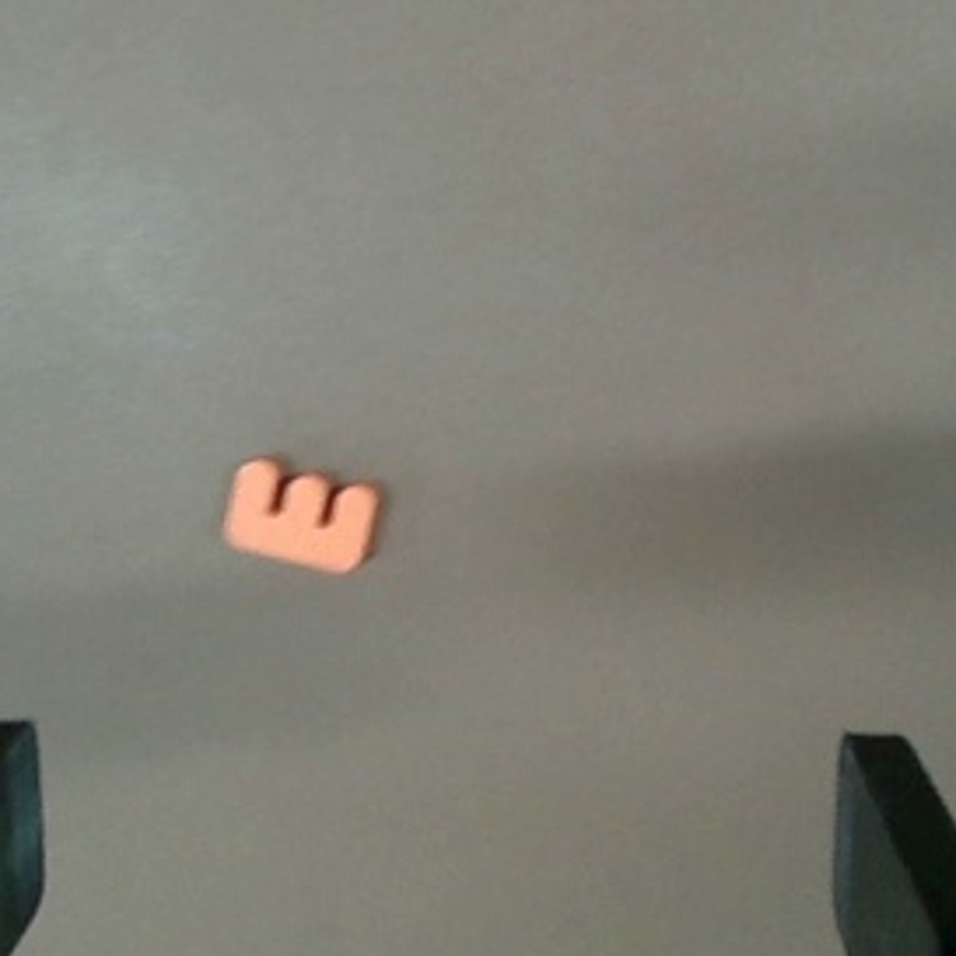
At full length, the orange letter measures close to 3.4 cm.
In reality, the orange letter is 2.2 cm wide.
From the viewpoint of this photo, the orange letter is 30.8 cm away.
